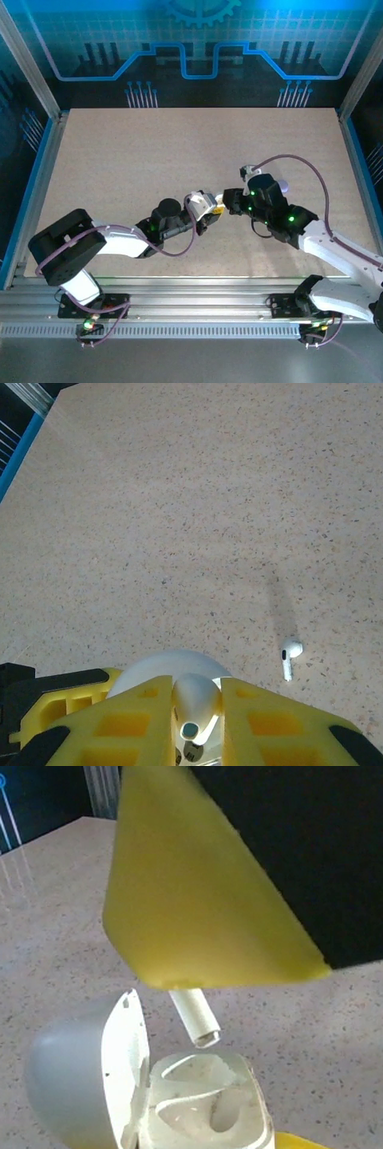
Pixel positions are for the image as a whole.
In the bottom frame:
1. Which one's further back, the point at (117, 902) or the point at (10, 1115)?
Looks like the point at (10, 1115).
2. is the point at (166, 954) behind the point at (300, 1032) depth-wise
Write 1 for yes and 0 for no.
0
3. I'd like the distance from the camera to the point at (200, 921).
Maybe 60 mm.
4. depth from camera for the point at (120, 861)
Its depth is about 67 mm.
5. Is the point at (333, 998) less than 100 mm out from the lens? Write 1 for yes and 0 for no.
0
